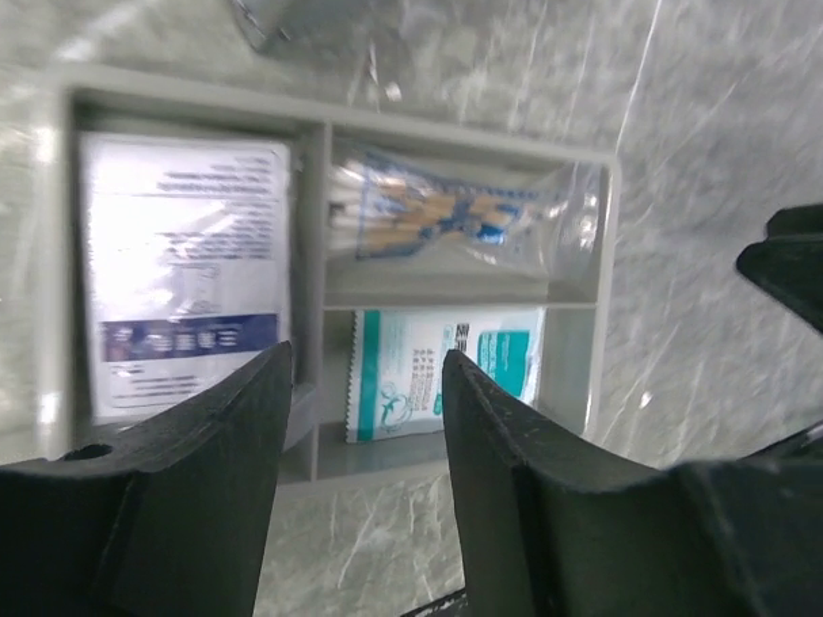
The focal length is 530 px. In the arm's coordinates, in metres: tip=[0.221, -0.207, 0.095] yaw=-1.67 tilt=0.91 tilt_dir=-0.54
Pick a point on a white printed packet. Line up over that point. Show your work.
White printed packet: at (186, 231)
Where the gripper would land: (305, 332)
Offset right in the picture: about -0.040 m
Offset up in the picture: about 0.035 m
Picture right, in the arm's axes = (cos(yaw), sin(yaw)) = (cos(-1.67), sin(-1.67)) = (-0.099, -0.995)
Picture up, in the arm's axes = (-sin(yaw), cos(yaw)) = (0.995, -0.099)
Move = offset right * picture right + offset up * picture up = -0.040 * (-0.099, -0.995) + 0.035 * (0.995, -0.099) = (0.039, 0.036) m
Target = tip + move = (0.221, -0.207) + (0.039, 0.036) = (0.260, -0.171) m
Distance to move = sqrt(0.039^2 + 0.036^2) = 0.053 m
Lined up before moving (within 0.02 m)? 0.053 >= 0.02, so no
